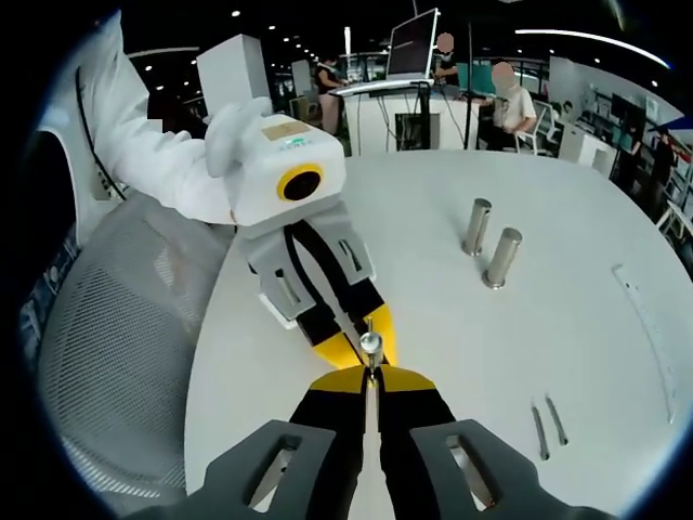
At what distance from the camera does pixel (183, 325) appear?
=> 21.7 cm.
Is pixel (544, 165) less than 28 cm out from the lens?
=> No.
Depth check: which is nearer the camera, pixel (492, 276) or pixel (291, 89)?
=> Pixel (492, 276).
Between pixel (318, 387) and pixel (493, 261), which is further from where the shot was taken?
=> Pixel (493, 261).
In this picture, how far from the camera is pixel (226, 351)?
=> 18.8 cm.
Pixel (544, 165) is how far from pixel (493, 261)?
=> 53.0 cm.
